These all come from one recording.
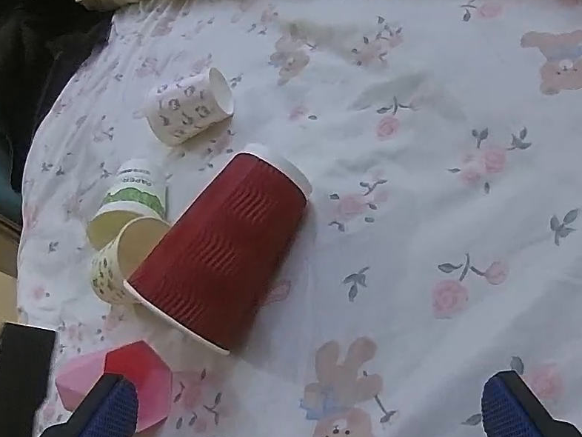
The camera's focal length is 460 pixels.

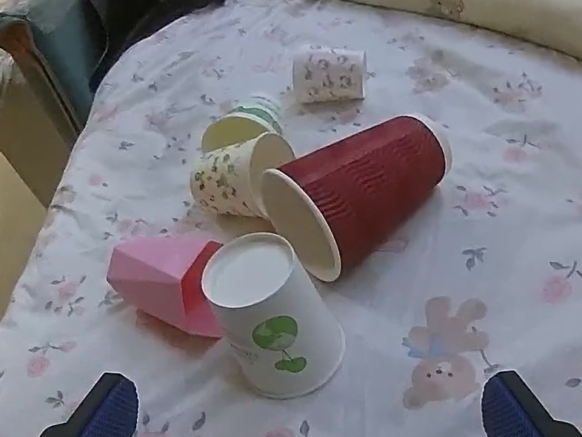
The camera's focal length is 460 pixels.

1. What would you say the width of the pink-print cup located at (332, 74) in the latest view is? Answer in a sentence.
Measured across, the pink-print cup located at (332, 74) in the latest view comes to 0.077 m.
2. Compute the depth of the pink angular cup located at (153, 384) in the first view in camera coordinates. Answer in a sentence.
The camera is separated from the pink angular cup located at (153, 384) in the first view by 0.324 m.
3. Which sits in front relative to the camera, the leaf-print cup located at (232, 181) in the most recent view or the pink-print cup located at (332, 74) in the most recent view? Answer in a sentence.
Of the leaf-print cup located at (232, 181) in the most recent view and the pink-print cup located at (332, 74) in the most recent view, the camera is closer to the leaf-print cup.
